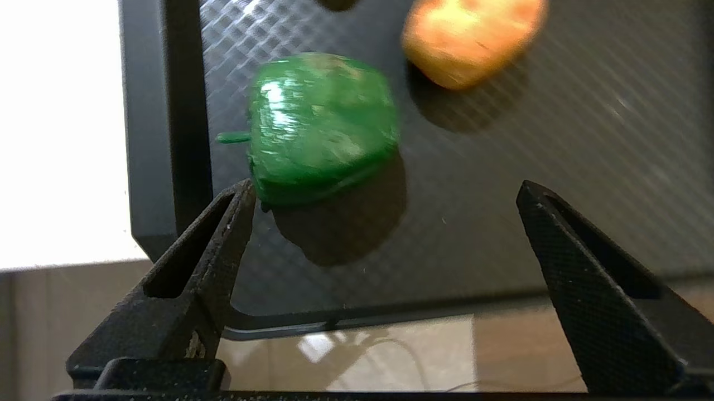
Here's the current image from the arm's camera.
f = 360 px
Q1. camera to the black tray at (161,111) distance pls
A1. 20 cm

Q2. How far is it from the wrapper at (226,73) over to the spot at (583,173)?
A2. I don't see the wrapper anywhere in the frame.

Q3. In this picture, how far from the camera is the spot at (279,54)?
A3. 23 cm

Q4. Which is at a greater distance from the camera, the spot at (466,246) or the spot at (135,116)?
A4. the spot at (466,246)

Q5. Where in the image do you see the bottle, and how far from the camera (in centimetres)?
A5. I can't tell, because I don't see any bottle.

